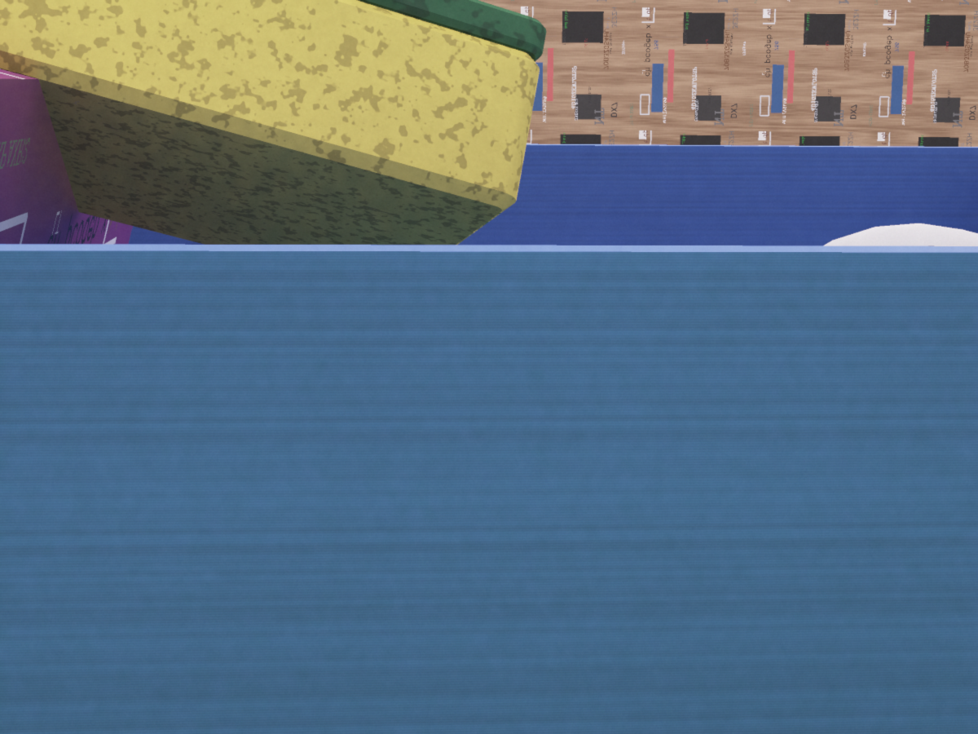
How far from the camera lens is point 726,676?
0.576ft

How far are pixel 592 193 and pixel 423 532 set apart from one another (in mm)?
299

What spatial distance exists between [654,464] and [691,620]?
0.018m

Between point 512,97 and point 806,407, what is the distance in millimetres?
114

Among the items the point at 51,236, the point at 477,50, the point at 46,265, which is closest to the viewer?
the point at 46,265

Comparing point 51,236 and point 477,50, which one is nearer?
point 477,50

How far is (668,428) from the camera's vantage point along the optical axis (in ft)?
0.559

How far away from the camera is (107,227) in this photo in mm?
360

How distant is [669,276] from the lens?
16.8cm

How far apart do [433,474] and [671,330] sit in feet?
0.095

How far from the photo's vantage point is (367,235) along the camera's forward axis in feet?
0.974

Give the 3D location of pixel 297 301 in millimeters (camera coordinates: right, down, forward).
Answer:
(-19, -7, 165)

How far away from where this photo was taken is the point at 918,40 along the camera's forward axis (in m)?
3.835

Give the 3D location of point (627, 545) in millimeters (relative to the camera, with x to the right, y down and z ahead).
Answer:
(15, 19, 172)

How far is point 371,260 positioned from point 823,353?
4.8 cm

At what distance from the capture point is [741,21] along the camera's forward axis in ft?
12.527

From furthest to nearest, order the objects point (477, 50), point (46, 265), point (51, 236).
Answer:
point (51, 236) → point (477, 50) → point (46, 265)

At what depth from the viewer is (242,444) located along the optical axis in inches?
6.60

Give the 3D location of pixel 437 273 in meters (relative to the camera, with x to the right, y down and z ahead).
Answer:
(-0.005, -0.009, 0.166)

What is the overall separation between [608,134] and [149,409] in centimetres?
374.4

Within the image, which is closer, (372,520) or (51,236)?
(372,520)

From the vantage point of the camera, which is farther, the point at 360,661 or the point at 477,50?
the point at 477,50

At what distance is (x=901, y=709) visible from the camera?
17.7 cm
